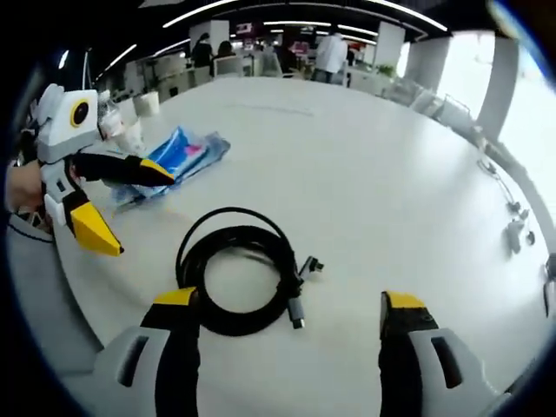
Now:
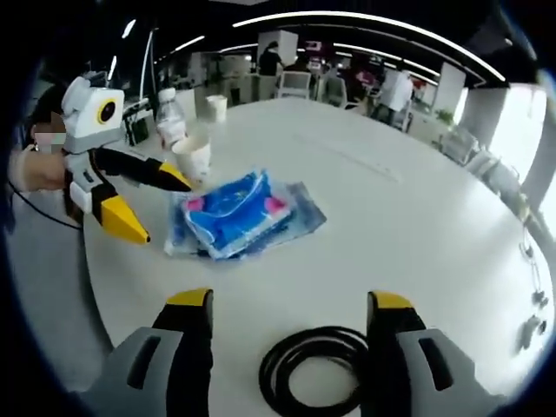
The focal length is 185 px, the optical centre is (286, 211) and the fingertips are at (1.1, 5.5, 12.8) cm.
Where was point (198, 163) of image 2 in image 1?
[131, 139]
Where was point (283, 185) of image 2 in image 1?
[203, 137]
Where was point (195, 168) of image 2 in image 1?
[129, 144]
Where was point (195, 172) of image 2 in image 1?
[130, 147]
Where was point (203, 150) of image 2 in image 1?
[134, 127]
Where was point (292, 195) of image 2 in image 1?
[207, 140]
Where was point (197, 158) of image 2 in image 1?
[130, 135]
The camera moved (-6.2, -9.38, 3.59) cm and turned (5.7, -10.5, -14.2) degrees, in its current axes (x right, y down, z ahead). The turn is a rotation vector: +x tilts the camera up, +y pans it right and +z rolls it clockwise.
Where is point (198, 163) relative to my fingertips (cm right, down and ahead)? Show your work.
Same point in image 1: (131, 139)
Lens distortion: too large to triangulate
Depth ≈ 26.0 cm
Right of the camera ≈ -13.8 cm
Down from the camera ≈ -7.6 cm
Offset = (right, down, depth) − fingertips = (-13.8, -7.6, 26.0) − (1.1, 5.5, 12.8) = (-14.9, -13.1, 13.2) cm
Would closing now pinch that exact spot? no
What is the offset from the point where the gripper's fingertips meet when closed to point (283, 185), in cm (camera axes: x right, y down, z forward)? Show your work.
Same point in image 1: (203, 137)
Lens distortion: too large to triangulate
Depth ≈ 30.8 cm
Right of the camera = (x − centre x) × depth ÷ focal length = (283 − 286) × 30.8 ÷ 185 = -0.5 cm
Down from the camera = (y − centre y) × depth ÷ focal length = (185 − 211) × 30.8 ÷ 185 = -4.3 cm
Offset = (right, down, depth) − fingertips = (-0.5, -4.3, 30.8) − (1.1, 5.5, 12.8) = (-1.6, -9.8, 18.0) cm
Would closing now pinch that exact spot? no
